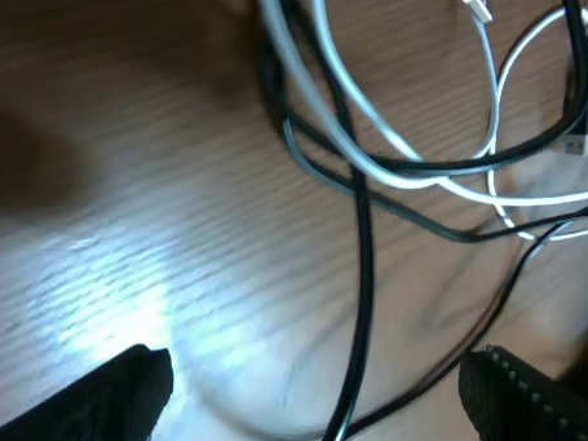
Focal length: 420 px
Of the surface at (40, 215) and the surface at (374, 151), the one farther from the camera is the surface at (374, 151).
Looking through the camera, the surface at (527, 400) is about 7.2cm away.
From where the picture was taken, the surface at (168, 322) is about 15.4cm away.
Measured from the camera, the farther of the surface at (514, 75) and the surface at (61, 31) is the surface at (514, 75).
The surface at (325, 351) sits 19.5cm from the camera.
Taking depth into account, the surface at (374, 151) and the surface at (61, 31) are 11.5cm apart.
